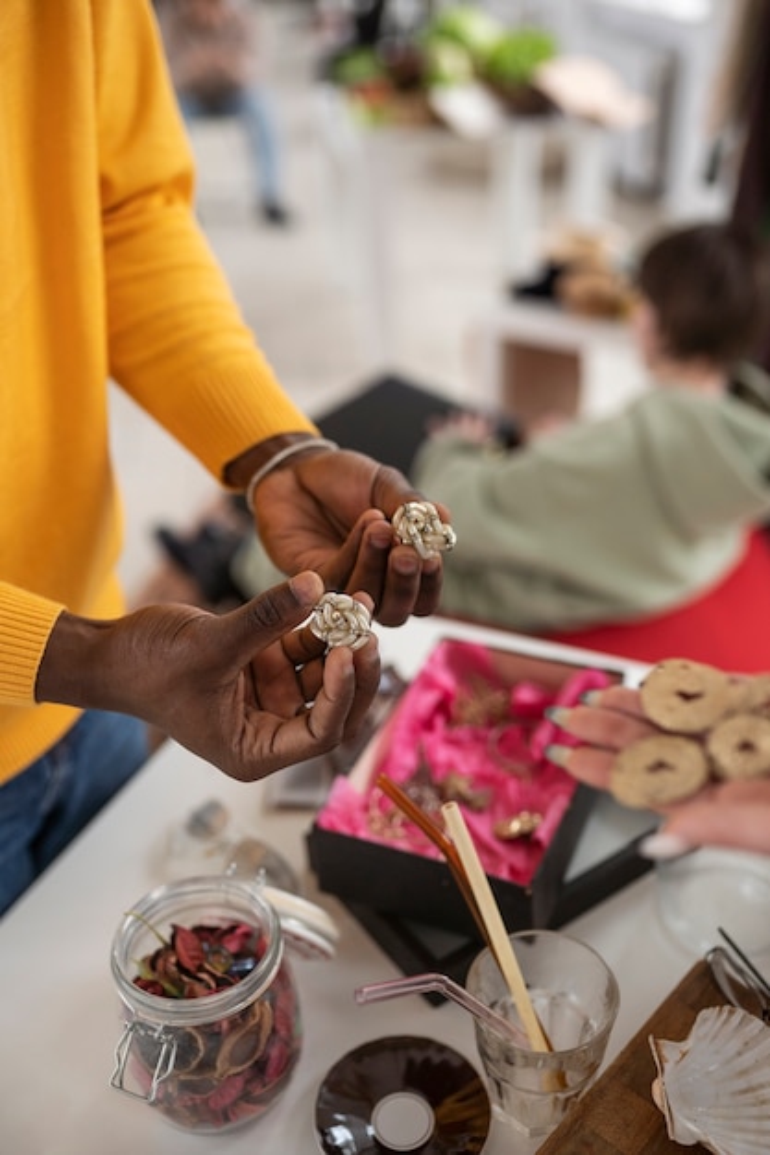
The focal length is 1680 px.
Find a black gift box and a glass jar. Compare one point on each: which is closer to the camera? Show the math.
Black gift box: pixel (433, 882), depth: about 99.8 cm
Glass jar: pixel (215, 1026), depth: about 89.5 cm
Depths: 89.5 < 99.8
Answer: glass jar
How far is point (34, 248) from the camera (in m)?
1.018
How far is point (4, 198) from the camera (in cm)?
96.8
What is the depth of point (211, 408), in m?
1.075
